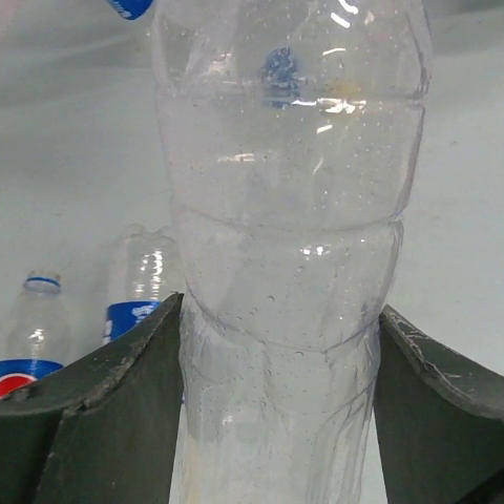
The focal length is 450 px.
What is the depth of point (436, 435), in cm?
8.2
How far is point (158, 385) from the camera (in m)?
0.11
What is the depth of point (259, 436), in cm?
10.3
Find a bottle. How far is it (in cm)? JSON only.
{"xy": [36, 341], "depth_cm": 38.4}
